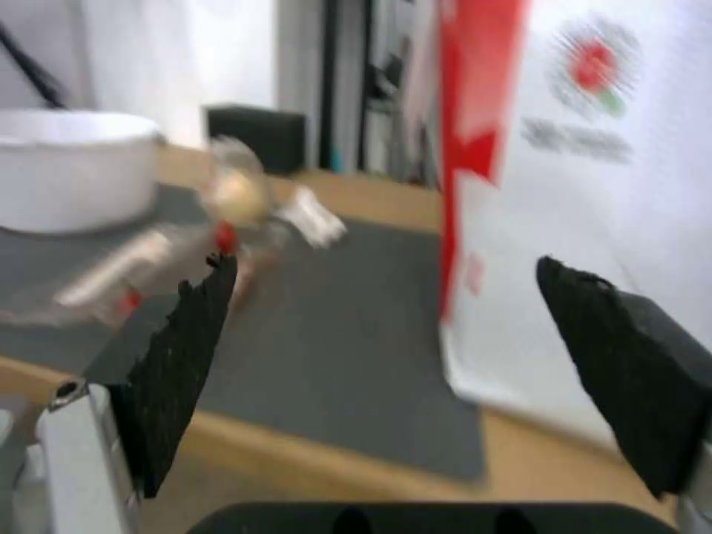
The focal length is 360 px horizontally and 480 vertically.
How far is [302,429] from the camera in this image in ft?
0.85

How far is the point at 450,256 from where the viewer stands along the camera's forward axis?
0.30 m

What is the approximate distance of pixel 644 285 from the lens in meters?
0.23

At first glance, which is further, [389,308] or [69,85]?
[69,85]

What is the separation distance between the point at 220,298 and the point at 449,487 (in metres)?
0.20

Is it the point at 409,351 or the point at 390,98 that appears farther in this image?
the point at 390,98

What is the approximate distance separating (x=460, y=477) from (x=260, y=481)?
139mm

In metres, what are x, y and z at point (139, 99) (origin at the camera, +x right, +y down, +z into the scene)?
(-0.595, -0.338, 0.978)

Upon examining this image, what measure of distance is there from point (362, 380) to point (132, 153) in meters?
0.39

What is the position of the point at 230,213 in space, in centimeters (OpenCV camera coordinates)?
(-18.1, -5.4, 51.2)

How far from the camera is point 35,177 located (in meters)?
0.42

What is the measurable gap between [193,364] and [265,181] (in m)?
0.49

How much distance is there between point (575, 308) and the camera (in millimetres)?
102

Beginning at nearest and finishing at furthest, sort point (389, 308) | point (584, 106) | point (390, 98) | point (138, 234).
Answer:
point (584, 106), point (389, 308), point (138, 234), point (390, 98)

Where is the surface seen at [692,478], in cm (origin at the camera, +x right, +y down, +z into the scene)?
(6.9, 3.3, 7.3)

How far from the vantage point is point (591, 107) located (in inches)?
8.89

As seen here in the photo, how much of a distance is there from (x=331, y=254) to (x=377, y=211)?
0.645 feet

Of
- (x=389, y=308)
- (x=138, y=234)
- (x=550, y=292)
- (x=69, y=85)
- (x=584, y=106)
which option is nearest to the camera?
(x=550, y=292)

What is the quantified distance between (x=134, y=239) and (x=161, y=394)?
0.47m

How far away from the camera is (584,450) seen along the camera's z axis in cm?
27.1

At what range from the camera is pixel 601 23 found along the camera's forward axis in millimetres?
218

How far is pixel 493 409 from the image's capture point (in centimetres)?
29.4

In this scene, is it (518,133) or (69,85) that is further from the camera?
(69,85)
